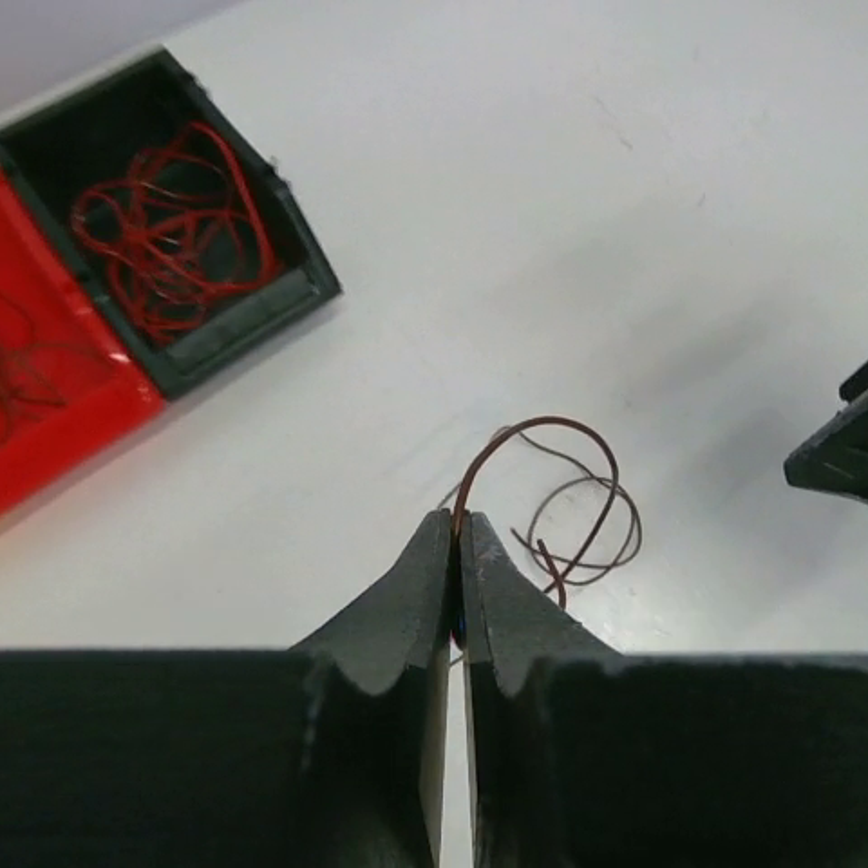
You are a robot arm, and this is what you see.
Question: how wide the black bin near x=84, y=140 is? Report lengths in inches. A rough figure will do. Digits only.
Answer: 5

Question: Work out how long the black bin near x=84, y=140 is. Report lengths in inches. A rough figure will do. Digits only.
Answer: 7

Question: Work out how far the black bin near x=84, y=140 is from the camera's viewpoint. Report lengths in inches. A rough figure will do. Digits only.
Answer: 17

